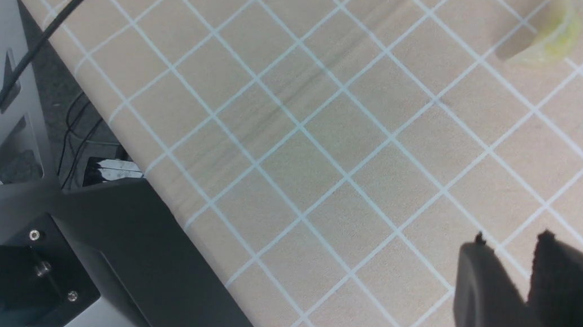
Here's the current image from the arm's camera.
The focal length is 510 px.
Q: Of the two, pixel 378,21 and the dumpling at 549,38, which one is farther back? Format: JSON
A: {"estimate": "pixel 378,21"}
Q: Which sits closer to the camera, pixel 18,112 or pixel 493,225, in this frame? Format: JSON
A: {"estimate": "pixel 493,225"}
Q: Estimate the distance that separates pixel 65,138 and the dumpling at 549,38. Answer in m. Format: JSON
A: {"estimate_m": 1.357}
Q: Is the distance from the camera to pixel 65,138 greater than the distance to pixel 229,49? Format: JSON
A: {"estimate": true}
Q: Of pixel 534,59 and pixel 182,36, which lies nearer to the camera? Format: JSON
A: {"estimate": "pixel 534,59"}
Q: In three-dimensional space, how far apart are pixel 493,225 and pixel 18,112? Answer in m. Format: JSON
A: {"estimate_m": 0.456}
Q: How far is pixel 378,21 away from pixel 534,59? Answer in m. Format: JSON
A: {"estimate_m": 0.108}
